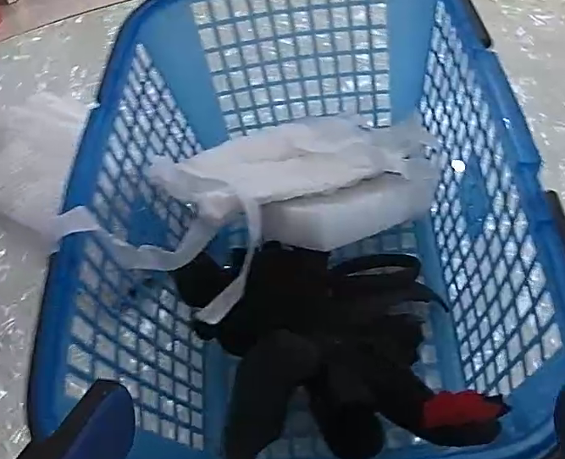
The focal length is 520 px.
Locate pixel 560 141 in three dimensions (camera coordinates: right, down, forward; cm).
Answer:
(19.8, -6.4, 33.1)

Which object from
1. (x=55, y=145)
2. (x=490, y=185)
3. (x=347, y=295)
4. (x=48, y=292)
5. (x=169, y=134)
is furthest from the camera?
(x=55, y=145)

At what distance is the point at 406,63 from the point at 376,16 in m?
0.035

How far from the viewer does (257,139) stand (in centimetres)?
27.7

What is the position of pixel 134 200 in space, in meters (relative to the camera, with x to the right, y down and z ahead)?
(-0.071, -0.014, 0.242)

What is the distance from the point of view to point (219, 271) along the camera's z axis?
0.247 m

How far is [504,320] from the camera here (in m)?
0.195

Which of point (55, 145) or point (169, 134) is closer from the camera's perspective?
point (169, 134)

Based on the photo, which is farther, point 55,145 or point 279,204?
point 55,145

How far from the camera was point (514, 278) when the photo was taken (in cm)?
18.3

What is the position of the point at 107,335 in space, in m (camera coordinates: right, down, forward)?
(-0.070, 0.042, 0.196)

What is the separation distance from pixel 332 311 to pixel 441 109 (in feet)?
0.411

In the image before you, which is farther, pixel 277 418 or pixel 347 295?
pixel 347 295

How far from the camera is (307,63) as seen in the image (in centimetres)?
31.3

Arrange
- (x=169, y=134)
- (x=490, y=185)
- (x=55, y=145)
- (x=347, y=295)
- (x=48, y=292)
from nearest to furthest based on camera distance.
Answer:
(x=48, y=292) < (x=490, y=185) < (x=347, y=295) < (x=169, y=134) < (x=55, y=145)

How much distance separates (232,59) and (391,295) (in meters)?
0.172

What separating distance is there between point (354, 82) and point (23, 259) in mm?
271

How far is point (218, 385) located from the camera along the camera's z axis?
10.70 inches

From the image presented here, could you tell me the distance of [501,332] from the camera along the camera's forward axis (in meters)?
0.201

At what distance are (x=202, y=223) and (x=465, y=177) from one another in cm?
12.7

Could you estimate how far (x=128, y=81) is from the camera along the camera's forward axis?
0.248 meters

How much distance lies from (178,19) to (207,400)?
0.213 m

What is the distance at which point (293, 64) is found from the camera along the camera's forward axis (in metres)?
0.314
